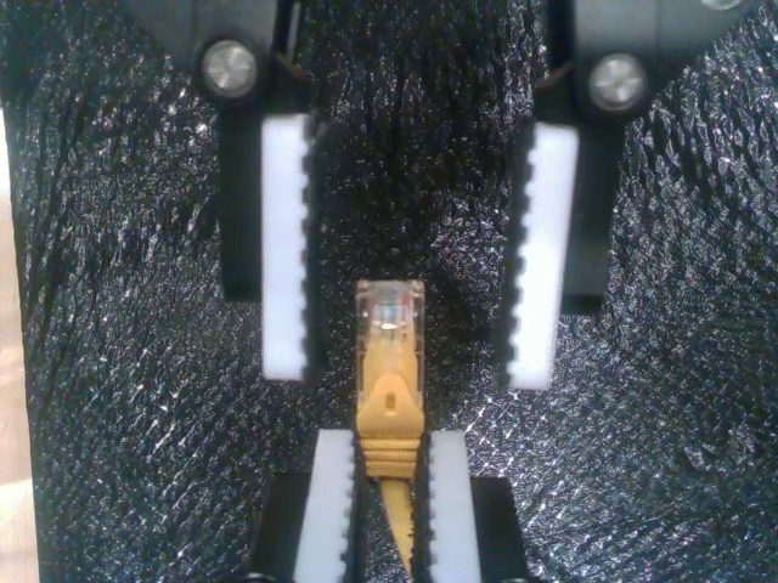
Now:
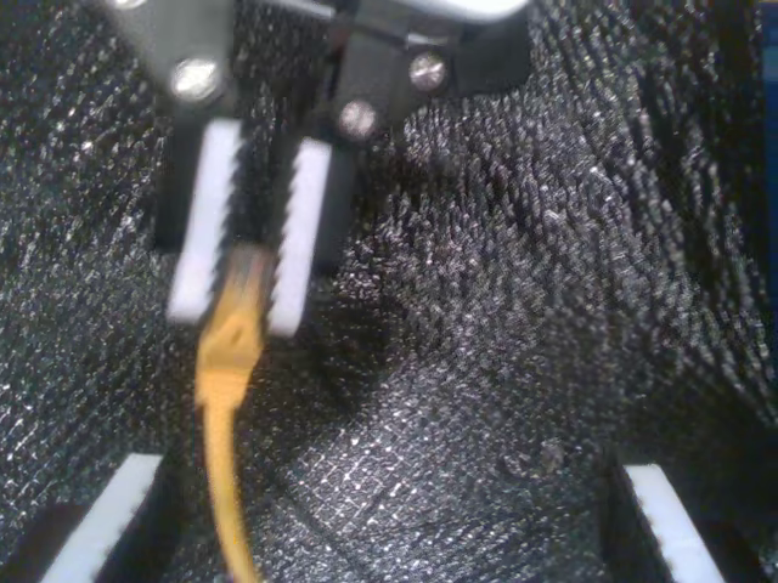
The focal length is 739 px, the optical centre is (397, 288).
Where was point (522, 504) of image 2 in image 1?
[708, 502]
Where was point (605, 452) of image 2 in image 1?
out of view
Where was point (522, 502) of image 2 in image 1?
[708, 499]
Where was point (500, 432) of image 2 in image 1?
[677, 420]
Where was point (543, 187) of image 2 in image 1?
[715, 130]
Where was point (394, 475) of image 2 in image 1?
[555, 471]
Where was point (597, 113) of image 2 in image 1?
[776, 37]
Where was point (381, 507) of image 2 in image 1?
[542, 506]
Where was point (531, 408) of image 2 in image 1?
[714, 391]
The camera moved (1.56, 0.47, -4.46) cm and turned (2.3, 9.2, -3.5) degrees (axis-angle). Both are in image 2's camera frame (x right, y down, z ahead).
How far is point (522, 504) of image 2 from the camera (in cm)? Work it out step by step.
In image 1: (708, 502)
Lens distortion: small
Corrected for the turn = (708, 502) rotated by (-2.3, -9.2, 3.5) degrees = (565, 537)
Disparity in x = 565 − 522 = 43 px
Pixels from centre = 565 − 397 = 168 px
Depth = (focal length × move right − pixels from centre × move ahead) / disparity = (739 × 1.56 − 168 × (-4.46)) / 43 = (1152.84 − (-749.28)) / 43 = 1902.12 / 43 = 44.2 cm
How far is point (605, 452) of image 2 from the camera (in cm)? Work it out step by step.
In image 1: out of view, so can't triangulate
Depth ≈ 45.8 cm
